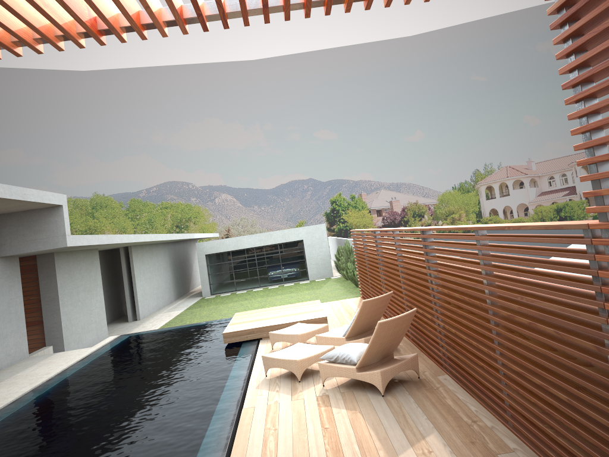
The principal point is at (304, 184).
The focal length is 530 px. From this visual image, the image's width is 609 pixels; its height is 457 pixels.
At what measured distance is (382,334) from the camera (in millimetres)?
5890

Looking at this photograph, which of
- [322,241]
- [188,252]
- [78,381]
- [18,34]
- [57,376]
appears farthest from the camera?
[188,252]

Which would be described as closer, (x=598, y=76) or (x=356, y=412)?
(x=598, y=76)

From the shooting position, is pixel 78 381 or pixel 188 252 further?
pixel 188 252

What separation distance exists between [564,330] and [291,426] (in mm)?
3048

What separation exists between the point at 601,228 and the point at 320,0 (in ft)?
6.18

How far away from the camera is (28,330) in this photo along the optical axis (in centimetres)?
1422

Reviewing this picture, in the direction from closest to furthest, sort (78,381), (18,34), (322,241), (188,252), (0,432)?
(18,34)
(0,432)
(78,381)
(322,241)
(188,252)

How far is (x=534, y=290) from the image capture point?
359cm

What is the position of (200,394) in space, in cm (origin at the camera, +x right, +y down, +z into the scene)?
(-137, 278, 695)

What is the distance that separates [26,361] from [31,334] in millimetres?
2938

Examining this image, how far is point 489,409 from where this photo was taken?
4900 mm

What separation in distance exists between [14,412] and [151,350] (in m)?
3.34

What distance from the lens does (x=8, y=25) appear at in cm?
247

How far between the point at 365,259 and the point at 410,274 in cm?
419

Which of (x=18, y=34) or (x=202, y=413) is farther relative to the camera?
(x=202, y=413)

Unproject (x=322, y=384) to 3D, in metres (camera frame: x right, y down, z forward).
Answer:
(0.22, 2.50, 6.55)

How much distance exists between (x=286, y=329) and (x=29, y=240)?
6.34 meters

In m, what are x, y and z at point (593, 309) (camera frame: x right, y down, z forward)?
(1.69, 0.73, 3.07)

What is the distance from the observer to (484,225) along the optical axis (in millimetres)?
4449

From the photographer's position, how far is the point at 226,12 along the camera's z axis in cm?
276

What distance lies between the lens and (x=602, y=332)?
287 cm

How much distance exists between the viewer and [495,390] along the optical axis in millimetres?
4655
